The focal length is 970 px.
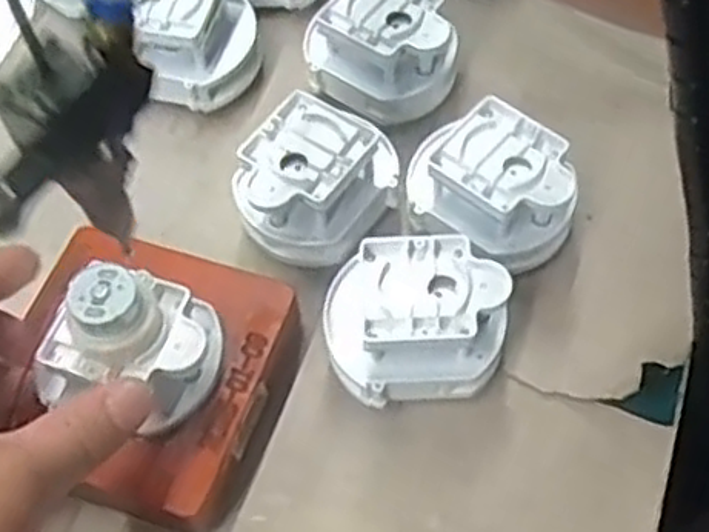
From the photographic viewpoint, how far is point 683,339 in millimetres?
384

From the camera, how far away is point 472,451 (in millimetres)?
378

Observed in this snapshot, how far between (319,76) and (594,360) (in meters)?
0.180

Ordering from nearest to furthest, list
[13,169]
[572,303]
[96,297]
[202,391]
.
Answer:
[13,169] → [96,297] → [202,391] → [572,303]

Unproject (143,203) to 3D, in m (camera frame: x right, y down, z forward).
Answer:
(-0.097, -0.029, 0.450)

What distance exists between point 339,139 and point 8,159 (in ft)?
0.569

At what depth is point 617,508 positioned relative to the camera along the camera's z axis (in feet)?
1.193

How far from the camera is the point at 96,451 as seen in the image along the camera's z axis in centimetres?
30.5

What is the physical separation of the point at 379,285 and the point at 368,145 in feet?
0.222

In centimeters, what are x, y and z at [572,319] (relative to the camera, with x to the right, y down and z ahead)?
(9.2, 2.2, 40.8)

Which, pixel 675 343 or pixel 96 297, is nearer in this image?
pixel 96 297

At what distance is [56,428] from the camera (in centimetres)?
29.8

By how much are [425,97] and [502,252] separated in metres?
0.091

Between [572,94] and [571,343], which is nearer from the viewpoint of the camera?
[571,343]

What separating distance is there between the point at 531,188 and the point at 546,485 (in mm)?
115

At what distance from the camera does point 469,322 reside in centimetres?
35.7

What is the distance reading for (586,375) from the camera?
1.278 ft

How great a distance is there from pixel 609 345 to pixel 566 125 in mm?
112

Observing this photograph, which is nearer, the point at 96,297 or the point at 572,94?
the point at 96,297

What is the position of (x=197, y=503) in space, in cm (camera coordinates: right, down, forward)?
(-5.6, 8.4, 34.7)

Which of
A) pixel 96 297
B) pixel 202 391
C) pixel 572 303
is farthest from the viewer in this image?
pixel 572 303

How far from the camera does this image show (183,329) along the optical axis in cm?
35.3

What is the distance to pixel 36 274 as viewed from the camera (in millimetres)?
351
